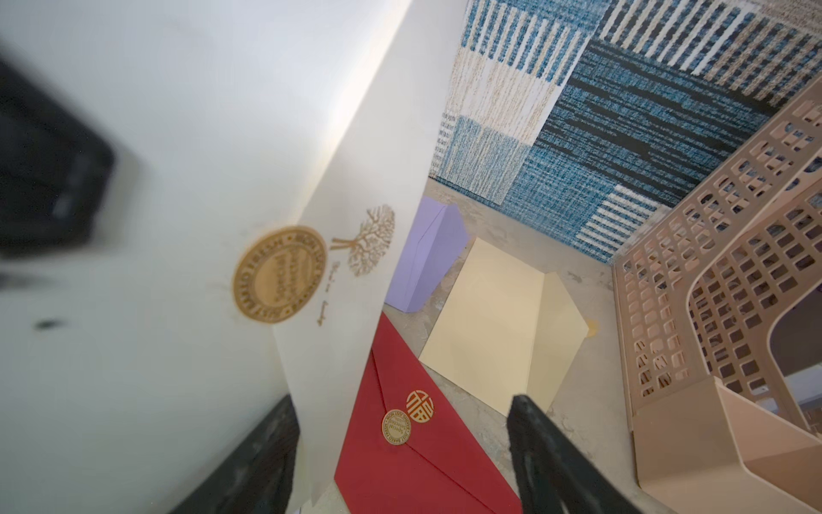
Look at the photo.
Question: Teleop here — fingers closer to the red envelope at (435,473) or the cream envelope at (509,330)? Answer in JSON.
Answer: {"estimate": "red envelope"}

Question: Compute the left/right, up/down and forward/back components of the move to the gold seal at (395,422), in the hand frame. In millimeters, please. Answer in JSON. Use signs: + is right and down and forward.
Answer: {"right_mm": -10, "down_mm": 143, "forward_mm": 100}

